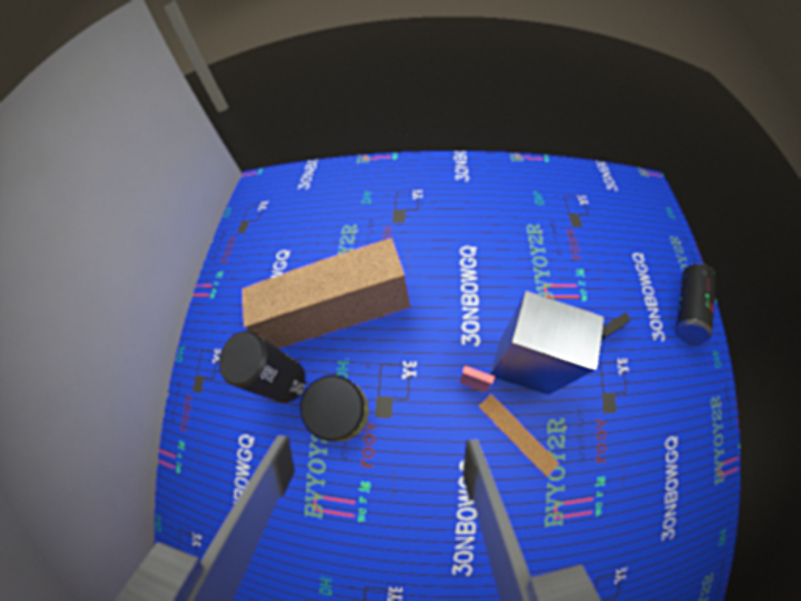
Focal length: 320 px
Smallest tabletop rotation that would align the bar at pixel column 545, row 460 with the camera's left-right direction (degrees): 50
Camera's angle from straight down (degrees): 26
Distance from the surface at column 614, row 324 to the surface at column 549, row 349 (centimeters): 19.8
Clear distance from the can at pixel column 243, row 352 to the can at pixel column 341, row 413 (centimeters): 1.4
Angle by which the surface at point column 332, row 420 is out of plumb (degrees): 90
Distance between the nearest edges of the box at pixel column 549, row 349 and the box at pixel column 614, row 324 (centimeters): 6.7
